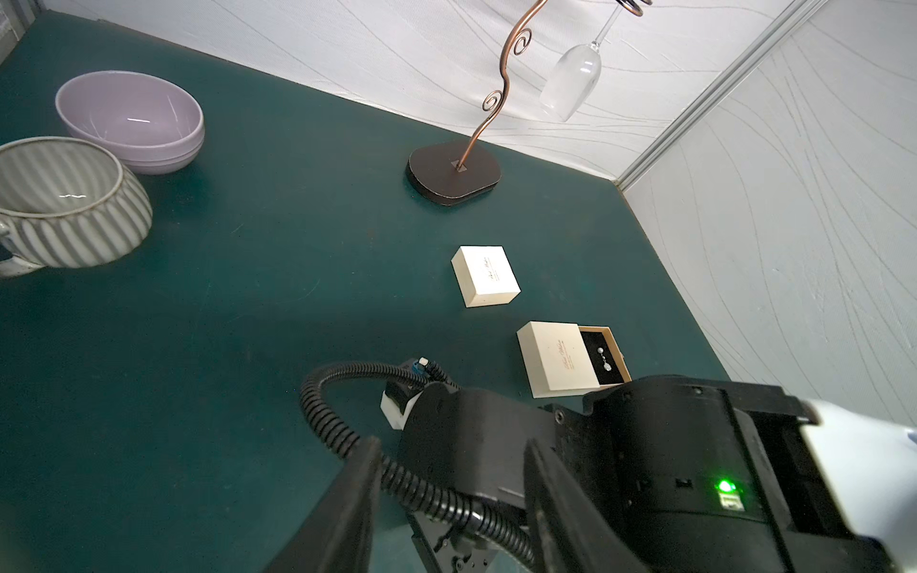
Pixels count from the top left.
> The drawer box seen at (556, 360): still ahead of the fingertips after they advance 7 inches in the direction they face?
yep
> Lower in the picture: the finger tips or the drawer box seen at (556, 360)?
the finger tips
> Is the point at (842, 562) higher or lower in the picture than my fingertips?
lower
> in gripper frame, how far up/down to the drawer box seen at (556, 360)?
7.9 inches down
